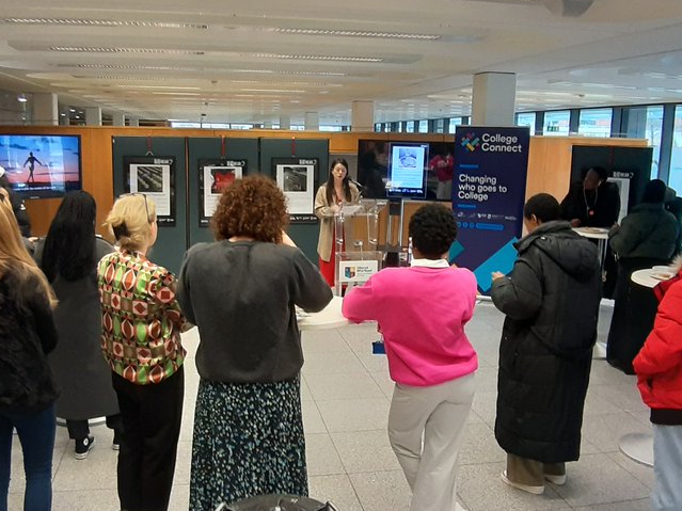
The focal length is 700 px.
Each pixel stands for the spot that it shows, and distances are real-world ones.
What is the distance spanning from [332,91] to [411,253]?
10.2 m

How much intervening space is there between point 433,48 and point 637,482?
430 cm

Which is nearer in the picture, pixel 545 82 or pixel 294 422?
pixel 294 422

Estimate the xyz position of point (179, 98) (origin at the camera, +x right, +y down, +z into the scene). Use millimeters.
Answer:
(-3643, -3529, 15819)

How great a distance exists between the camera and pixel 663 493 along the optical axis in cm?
310

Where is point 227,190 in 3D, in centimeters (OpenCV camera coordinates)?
(-41, -23, 254)

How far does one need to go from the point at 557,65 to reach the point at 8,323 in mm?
6899

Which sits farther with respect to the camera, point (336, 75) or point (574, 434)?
point (336, 75)

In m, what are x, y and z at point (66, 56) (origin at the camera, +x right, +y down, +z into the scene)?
(-3.01, -2.18, 7.64)

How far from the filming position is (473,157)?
8229 millimetres

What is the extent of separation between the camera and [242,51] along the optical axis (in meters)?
7.01

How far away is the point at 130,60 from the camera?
26.4 feet

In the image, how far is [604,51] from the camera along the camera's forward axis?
21.5 feet

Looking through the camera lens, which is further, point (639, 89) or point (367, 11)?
point (639, 89)

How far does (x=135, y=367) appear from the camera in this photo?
2.75 metres

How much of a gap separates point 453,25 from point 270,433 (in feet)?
12.4

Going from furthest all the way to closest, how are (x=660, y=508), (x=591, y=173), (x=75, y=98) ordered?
(x=75, y=98) > (x=591, y=173) > (x=660, y=508)

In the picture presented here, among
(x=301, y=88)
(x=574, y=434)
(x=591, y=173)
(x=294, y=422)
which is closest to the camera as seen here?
(x=294, y=422)

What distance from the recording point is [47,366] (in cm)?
261

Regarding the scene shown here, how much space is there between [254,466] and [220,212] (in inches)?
37.2

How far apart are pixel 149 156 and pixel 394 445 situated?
6.01 m

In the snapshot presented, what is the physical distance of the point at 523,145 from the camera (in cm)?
793

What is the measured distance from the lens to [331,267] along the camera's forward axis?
7.67 meters
